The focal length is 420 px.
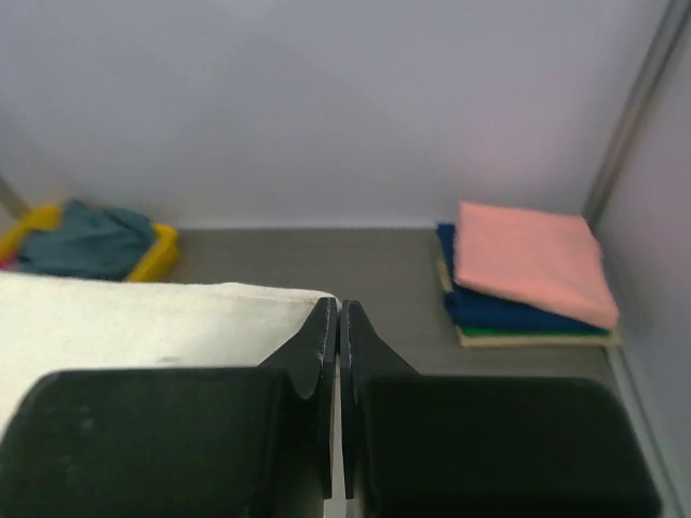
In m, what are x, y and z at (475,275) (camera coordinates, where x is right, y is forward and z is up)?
(0.181, 0.596, -0.024)

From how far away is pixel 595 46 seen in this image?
0.594m

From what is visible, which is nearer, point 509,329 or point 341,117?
point 509,329

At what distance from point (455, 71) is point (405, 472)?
70.1cm

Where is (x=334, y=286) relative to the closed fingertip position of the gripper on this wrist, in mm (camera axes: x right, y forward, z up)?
(-21, 624, -33)

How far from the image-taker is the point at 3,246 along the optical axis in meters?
0.858

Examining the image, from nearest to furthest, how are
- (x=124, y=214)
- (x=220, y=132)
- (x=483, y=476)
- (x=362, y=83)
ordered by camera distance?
1. (x=483, y=476)
2. (x=362, y=83)
3. (x=220, y=132)
4. (x=124, y=214)

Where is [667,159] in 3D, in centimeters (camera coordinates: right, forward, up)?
(45.5, 59.3, 14.1)

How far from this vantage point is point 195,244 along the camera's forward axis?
90.2 centimetres

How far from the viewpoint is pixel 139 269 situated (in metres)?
0.773

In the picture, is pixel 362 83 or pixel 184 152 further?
pixel 184 152

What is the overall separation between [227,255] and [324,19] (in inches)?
18.74

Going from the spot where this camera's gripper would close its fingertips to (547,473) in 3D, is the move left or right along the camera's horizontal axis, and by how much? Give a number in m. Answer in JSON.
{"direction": "right", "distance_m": 0.017}

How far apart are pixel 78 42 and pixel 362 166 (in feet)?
1.664

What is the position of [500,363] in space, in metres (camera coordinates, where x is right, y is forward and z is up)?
(0.233, 0.640, -0.159)

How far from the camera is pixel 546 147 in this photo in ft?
2.356

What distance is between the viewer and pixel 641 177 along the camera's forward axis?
65.8 cm

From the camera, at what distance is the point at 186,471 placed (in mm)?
30

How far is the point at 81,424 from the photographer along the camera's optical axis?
0.032 metres

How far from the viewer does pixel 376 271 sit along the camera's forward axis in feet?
2.578

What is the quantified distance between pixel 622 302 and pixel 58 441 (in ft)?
2.649

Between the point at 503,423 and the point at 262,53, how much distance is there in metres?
0.721

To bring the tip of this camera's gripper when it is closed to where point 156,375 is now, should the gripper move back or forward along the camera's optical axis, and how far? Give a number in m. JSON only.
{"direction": "back", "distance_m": 0.114}

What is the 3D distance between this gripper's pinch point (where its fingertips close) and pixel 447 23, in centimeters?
58.6

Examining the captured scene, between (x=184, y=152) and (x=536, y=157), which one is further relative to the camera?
(x=184, y=152)

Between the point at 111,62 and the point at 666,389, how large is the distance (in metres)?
0.982

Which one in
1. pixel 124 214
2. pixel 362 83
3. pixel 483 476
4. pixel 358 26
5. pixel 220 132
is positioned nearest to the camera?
pixel 483 476
